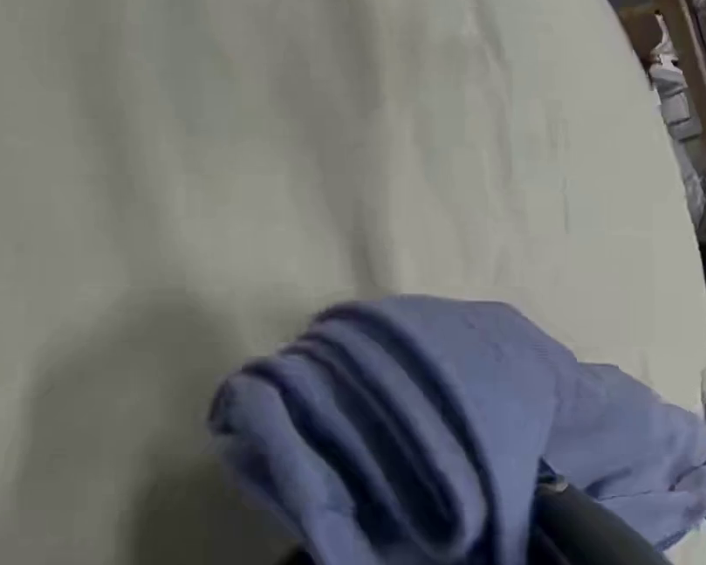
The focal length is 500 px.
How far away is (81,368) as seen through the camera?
9.6cm

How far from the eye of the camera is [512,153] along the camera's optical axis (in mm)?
276

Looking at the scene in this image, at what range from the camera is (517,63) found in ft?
1.05

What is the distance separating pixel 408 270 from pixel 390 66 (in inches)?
3.43

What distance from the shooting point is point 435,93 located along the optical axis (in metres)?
0.22

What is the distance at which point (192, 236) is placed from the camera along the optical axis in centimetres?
12.0

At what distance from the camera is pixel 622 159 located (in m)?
0.56

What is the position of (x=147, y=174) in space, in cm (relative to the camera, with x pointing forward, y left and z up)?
(11.2, 5.0, 2.4)

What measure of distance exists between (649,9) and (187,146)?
5.074 ft

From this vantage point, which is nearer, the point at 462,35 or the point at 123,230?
the point at 123,230

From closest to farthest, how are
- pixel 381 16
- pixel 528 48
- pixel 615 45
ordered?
pixel 381 16 < pixel 528 48 < pixel 615 45

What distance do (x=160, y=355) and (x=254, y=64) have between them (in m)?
0.09

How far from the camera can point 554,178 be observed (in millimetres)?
325

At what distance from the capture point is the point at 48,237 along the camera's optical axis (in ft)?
0.31

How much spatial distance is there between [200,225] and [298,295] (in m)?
0.04

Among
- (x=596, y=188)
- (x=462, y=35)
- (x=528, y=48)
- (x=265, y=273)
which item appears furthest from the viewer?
(x=596, y=188)

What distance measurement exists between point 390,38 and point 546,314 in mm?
174

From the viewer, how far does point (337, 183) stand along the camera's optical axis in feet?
0.53

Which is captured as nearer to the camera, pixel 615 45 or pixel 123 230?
pixel 123 230

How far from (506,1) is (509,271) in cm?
23.7

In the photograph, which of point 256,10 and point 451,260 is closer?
point 256,10

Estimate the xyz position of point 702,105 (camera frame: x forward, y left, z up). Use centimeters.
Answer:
(134.1, -119.1, 60.8)

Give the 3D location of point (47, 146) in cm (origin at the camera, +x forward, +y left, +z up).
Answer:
(9.5, 6.8, 2.7)
